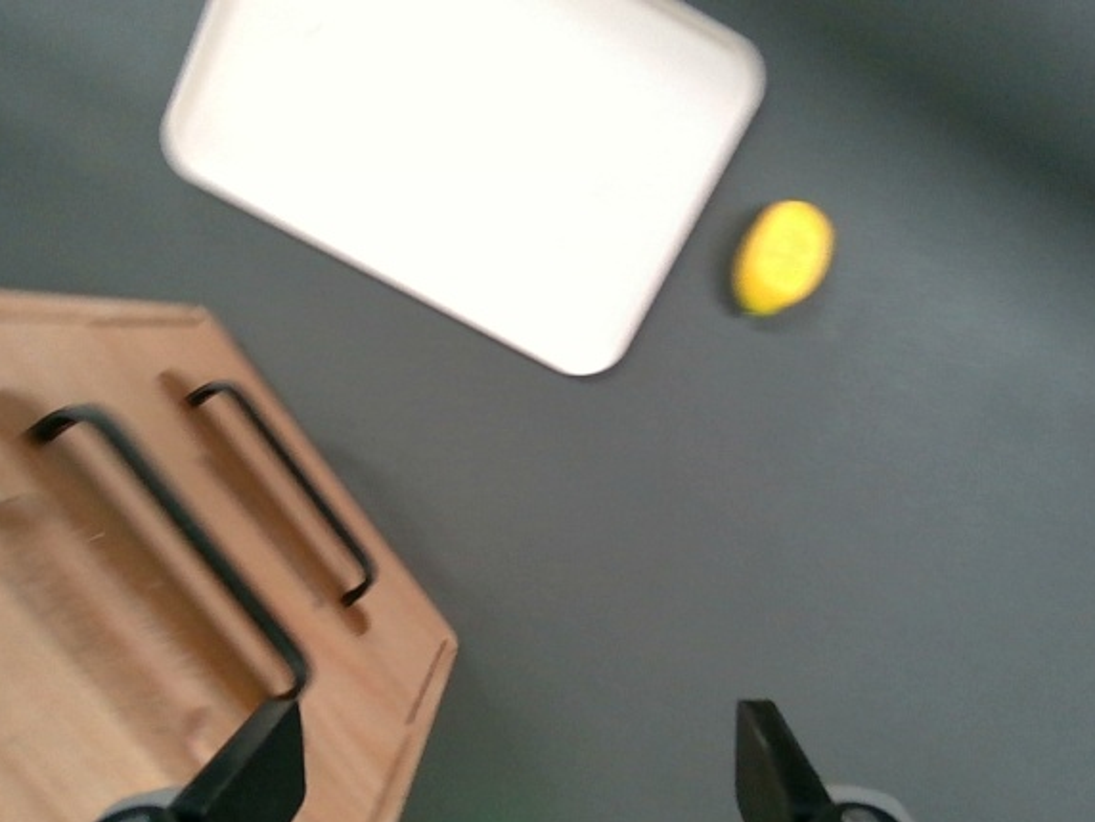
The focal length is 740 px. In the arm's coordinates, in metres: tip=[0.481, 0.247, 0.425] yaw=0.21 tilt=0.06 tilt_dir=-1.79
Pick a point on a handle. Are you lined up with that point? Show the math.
Handle: at (228, 388)
Going straight down, the gripper lands at: (562, 425)
Offset right in the image ≈ -0.207 m
Offset up in the image ≈ 0.045 m
Image right, in the arm's axes = (cos(yaw), sin(yaw)) = (cos(0.21), sin(0.21)) = (0.978, 0.208)
Image up, in the arm's axes = (-sin(yaw), cos(yaw)) = (-0.208, 0.978)
Move = offset right × image right + offset up × image up = -0.207 × (0.978, 0.208) + 0.045 × (-0.208, 0.978) = (-0.212, 0.001) m
Target = tip + move = (0.481, 0.247) + (-0.212, 0.001) = (0.269, 0.248) m
Length of the move = √((-0.212)² + 0.001²) = 0.212 m
Lined up (within 0.02 m)? 0.212 ≥ 0.02, so no
